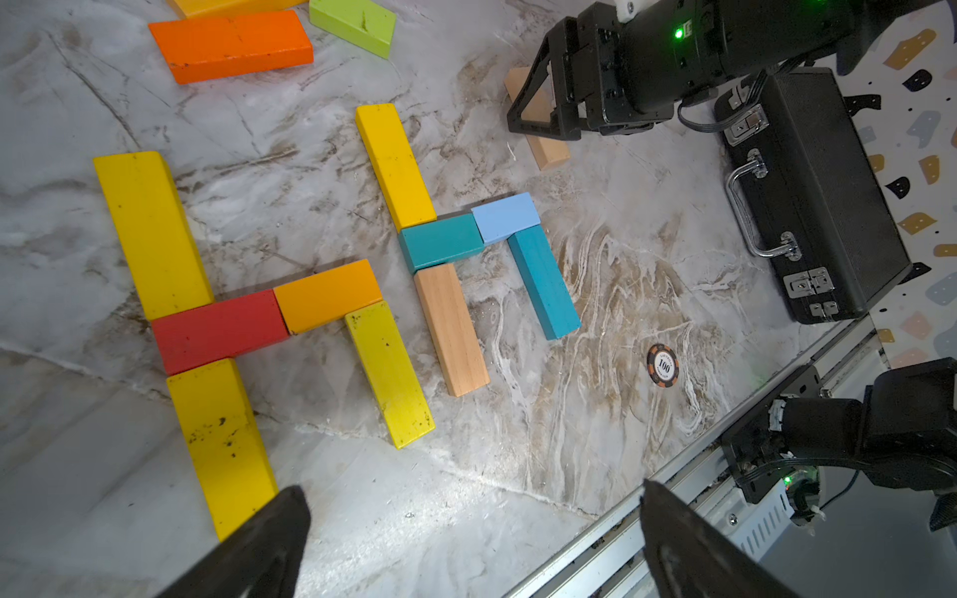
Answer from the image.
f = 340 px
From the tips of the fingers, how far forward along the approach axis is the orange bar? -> The orange bar is 21.2 centimeters ahead.
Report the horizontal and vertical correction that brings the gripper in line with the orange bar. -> Adjust 15.8 centimeters to the left and 13.6 centimeters up.
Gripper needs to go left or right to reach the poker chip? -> Easy: right.
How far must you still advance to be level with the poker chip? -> 21.2 centimeters forward.
